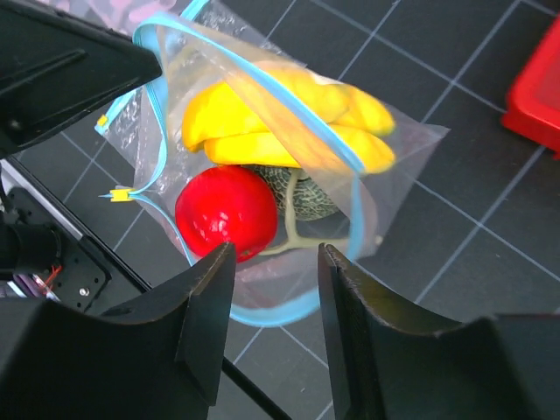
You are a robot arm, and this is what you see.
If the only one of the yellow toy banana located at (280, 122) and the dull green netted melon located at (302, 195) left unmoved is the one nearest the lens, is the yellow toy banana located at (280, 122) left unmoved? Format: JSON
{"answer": "yes"}
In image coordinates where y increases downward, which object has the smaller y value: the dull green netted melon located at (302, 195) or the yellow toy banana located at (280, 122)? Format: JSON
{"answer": "the yellow toy banana"}
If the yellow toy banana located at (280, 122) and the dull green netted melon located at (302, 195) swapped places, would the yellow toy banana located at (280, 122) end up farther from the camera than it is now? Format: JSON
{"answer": "yes"}
